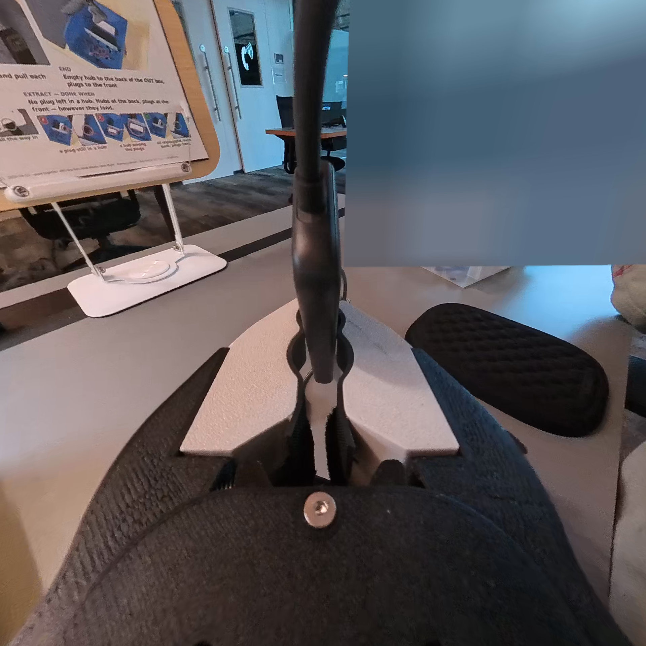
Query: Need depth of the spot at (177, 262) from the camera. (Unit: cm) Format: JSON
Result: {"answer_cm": 51.3}
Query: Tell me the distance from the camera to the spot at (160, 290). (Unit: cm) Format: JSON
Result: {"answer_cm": 43.0}
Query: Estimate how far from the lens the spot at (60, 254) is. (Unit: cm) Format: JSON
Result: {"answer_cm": 221.0}
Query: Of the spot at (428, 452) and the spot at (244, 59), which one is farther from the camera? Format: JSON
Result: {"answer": "spot at (244, 59)"}
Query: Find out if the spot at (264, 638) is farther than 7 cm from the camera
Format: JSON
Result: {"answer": false}
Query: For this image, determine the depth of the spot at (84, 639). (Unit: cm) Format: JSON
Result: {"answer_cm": 3.7}
